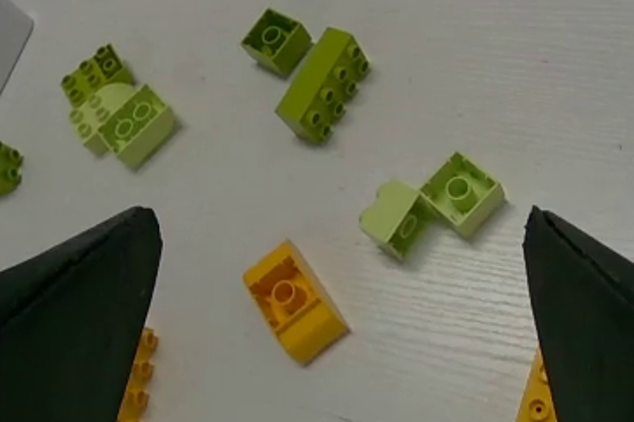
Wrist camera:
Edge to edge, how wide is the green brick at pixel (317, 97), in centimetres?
That'd be about 3.5 centimetres.
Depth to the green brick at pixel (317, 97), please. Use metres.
I'd say 0.406 metres.
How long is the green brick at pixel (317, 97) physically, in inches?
About 2.7 inches.
